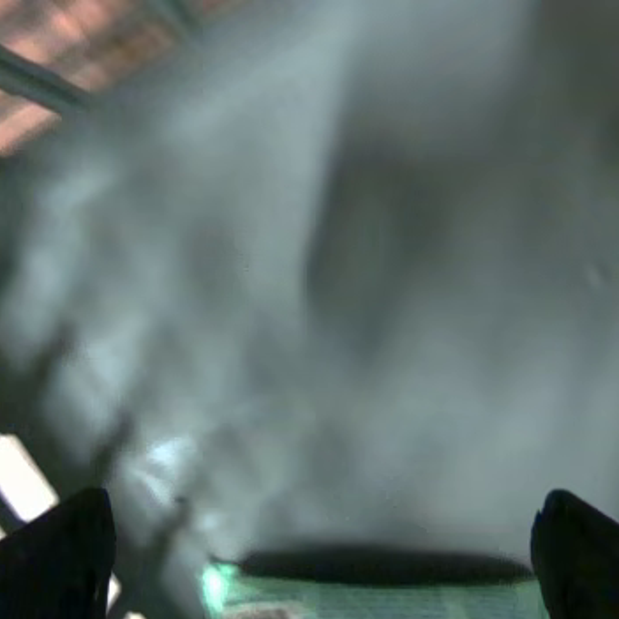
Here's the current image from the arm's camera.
Input: How much farther forward along the tool axis is the teal packet than the fingertips? [inches] Just the number.
Output: 2.1
Input: What planar move lines the claw up with the teal packet, no forward motion? [inches] Just the number. Use signs: + is right and up.
Output: (-0.8, -3.6)
